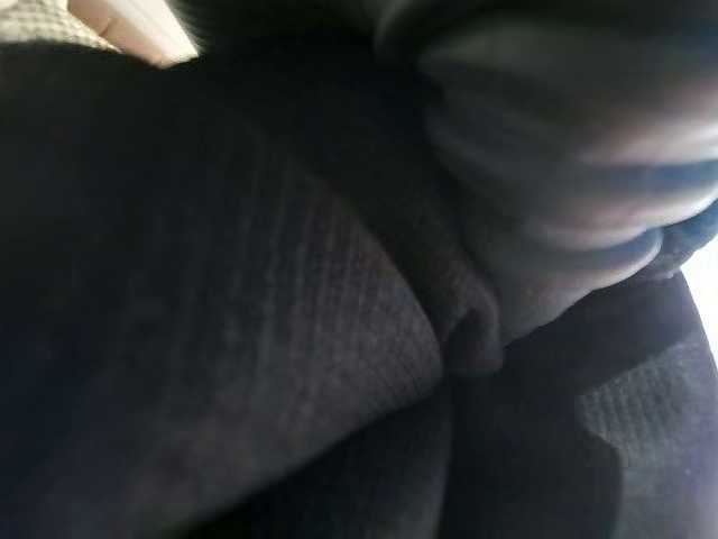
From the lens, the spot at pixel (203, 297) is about 5.4cm away.
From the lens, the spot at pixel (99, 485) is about 4.4cm away.
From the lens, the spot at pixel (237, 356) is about 7.7cm away.
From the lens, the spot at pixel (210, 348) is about 7.0cm away.
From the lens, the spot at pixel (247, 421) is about 6.6cm away.
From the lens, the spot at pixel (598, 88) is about 4.0cm away.
